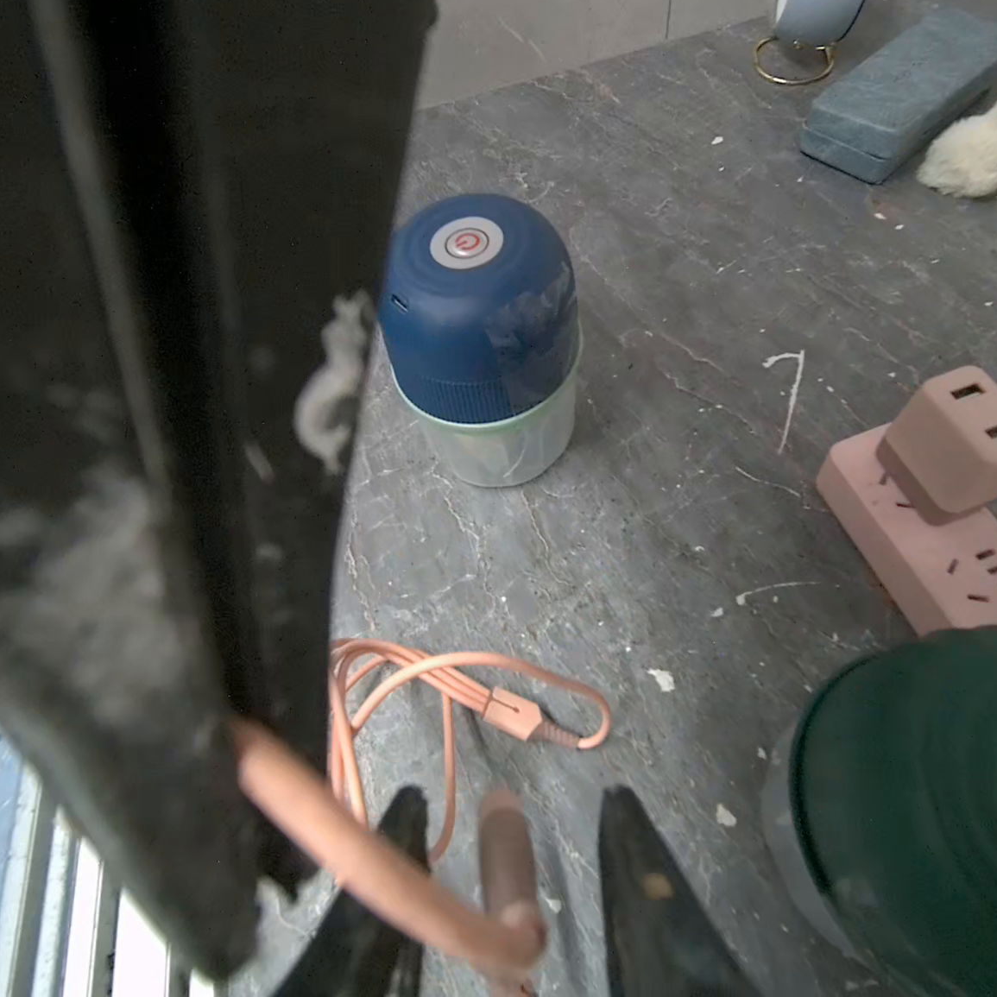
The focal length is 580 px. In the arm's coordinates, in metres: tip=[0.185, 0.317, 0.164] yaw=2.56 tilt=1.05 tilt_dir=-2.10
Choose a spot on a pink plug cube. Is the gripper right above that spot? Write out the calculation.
Pink plug cube: at (965, 445)
Spot straight below the gripper: (554, 856)
Offset right in the image ~ 0.153 m
Offset up in the image ~ 0.116 m
Image right, in the arm's axes = (cos(yaw), sin(yaw)) = (cos(2.56), sin(2.56)) = (-0.836, 0.549)
Image up, in the arm's axes = (-sin(yaw), cos(yaw)) = (-0.549, -0.836)
Move = offset right * image right + offset up * image up = 0.153 * (-0.836, 0.549) + 0.116 * (-0.549, -0.836) = (-0.192, -0.013) m
New position = tip + move = (0.185, 0.317) + (-0.192, -0.013) = (-0.007, 0.304) m
Distance to move = sqrt((-0.192)**2 + (-0.013)**2) = 0.192 m
Lined up (within 0.02 m)? 0.192 >= 0.02, so no
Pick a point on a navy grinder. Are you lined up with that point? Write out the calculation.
Navy grinder: at (476, 319)
Spot straight below the gripper: (554, 856)
Offset right in the image ~ -0.022 m
Offset up in the image ~ 0.153 m
Image right, in the arm's axes = (cos(yaw), sin(yaw)) = (cos(2.56), sin(2.56)) = (-0.836, 0.549)
Image up, in the arm's axes = (-sin(yaw), cos(yaw)) = (-0.549, -0.836)
Move = offset right * image right + offset up * image up = -0.022 * (-0.836, 0.549) + 0.153 * (-0.549, -0.836) = (-0.066, -0.140) m
New position = tip + move = (0.185, 0.317) + (-0.066, -0.140) = (0.119, 0.177) m
Distance to move = sqrt((-0.066)**2 + (-0.140)**2) = 0.155 m
Lined up (within 0.02 m)? 0.155 >= 0.02, so no
